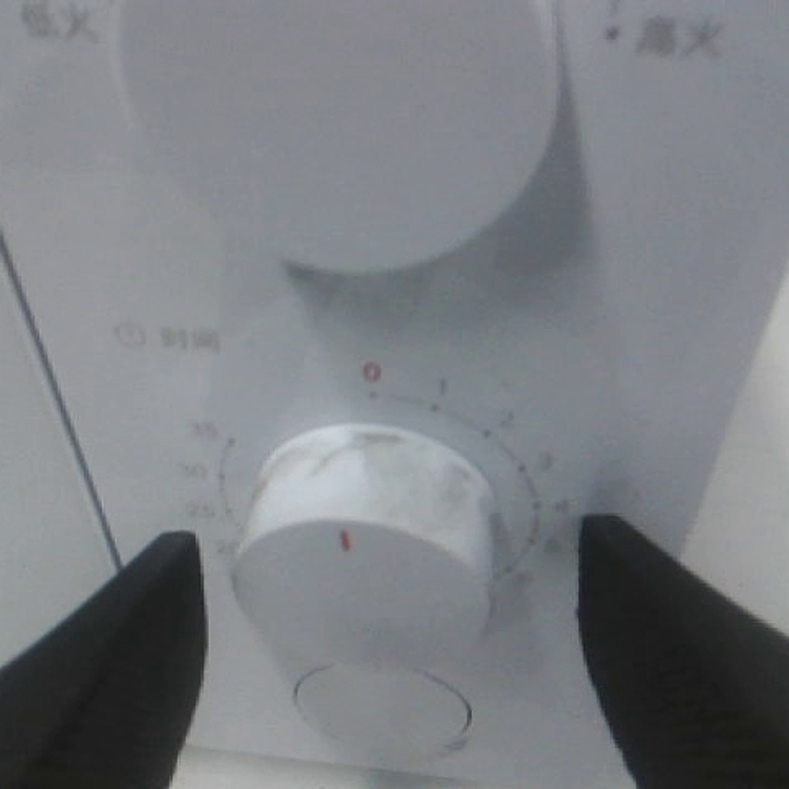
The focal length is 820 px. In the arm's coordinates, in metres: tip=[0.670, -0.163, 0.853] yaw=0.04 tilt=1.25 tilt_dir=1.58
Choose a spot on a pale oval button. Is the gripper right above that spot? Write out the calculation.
Pale oval button: at (383, 707)
Where the gripper would land: (385, 579)
Error right in the picture: about 0.005 m
Error up in the picture: about 0.009 m (as if seen from straight overhead; perspective puts the point's pixel below the landing spot)
Picture right, in the arm's axes = (cos(yaw), sin(yaw)) = (cos(0.04), sin(0.04)) = (0.999, 0.040)
Picture up, in the arm's axes = (-sin(yaw), cos(yaw)) = (-0.040, 0.999)
Move = error right * picture right + error up * picture up = 0.005 * (0.999, 0.040) + 0.009 * (-0.040, 0.999) = (0.005, 0.009) m
Target = tip + move = (0.670, -0.163) + (0.005, 0.009) = (0.675, -0.154) m
Distance to move = sqrt(0.005^2 + 0.009^2) = 0.010 m
Lined up (within 0.02 m)? 0.010 < 0.02, so yes
